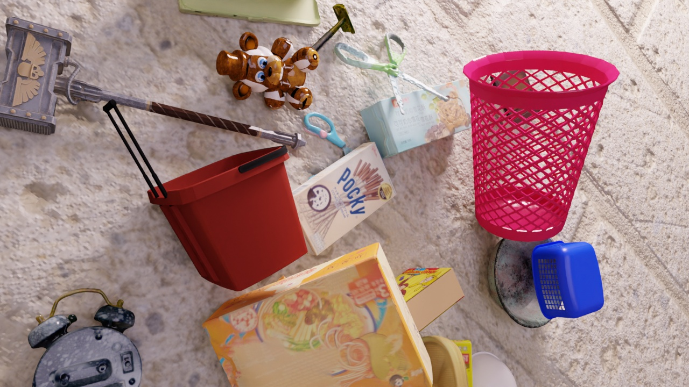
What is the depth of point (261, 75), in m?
0.556
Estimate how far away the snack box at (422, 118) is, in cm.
70.4
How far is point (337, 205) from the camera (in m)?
0.618
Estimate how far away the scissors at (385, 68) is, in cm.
67.6
